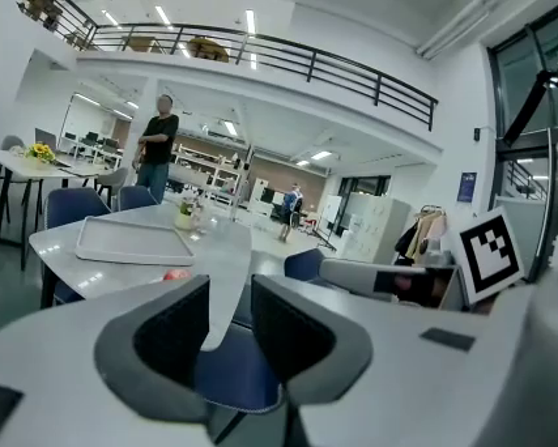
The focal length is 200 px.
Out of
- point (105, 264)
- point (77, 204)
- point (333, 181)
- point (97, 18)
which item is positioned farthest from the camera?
point (333, 181)

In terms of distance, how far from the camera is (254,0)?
8.432 ft

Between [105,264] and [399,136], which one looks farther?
[399,136]

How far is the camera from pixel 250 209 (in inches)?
231.33

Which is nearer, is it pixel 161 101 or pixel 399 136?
pixel 161 101

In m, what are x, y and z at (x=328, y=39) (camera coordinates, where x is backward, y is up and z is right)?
(-2.857, 3.406, 1.175)

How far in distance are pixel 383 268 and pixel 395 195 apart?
503.0 centimetres

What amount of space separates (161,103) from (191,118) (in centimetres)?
77.7

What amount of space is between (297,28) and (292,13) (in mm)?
425

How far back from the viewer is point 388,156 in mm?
4389

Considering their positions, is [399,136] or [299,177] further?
[299,177]

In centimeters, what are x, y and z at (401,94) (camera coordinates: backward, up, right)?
(-313.6, 227.9, 249.1)

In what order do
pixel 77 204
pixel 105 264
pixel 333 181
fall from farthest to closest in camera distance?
1. pixel 333 181
2. pixel 77 204
3. pixel 105 264

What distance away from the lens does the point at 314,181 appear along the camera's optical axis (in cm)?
623.8

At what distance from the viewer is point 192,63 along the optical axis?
231.2cm

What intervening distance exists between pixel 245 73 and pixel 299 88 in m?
0.903

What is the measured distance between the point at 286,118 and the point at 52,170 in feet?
13.219

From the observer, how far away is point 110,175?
1.565 m

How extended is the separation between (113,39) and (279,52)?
3753 millimetres

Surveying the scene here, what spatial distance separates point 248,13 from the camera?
9.597 ft

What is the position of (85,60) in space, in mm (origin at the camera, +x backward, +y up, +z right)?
(-1914, 3263, -3879)

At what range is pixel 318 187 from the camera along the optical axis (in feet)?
20.665

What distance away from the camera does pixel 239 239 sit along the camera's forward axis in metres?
1.123
